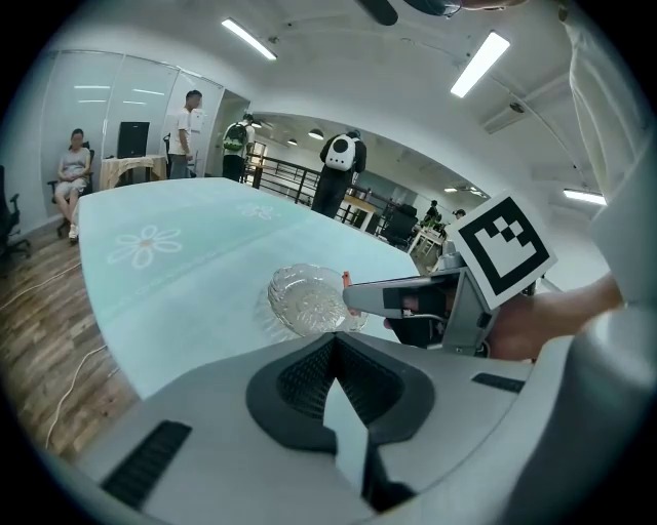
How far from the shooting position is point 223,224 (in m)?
0.35

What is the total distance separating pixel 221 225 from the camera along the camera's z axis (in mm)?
344

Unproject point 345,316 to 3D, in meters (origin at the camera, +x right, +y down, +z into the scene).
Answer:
(0.024, 0.089, 0.241)

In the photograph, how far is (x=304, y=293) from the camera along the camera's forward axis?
247 mm

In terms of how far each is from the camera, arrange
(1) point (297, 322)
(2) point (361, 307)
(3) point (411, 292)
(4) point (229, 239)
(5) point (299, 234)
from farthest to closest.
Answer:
1. (5) point (299, 234)
2. (4) point (229, 239)
3. (1) point (297, 322)
4. (2) point (361, 307)
5. (3) point (411, 292)

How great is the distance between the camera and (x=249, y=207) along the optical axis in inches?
19.95

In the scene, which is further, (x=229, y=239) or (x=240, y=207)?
(x=240, y=207)

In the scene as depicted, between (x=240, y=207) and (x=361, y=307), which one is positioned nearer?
(x=361, y=307)

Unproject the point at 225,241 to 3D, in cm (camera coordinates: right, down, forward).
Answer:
(-22.7, -4.2, 29.9)

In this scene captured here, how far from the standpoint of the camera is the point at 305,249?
0.40m

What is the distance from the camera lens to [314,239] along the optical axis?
0.47 m

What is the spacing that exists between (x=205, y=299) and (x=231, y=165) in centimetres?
293.7

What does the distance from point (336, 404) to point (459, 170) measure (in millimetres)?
3631

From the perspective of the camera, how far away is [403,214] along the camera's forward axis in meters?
2.67

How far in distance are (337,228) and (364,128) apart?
292.2cm

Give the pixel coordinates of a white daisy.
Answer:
(143,246)

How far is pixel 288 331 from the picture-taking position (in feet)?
0.63

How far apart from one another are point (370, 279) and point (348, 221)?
10.524ft
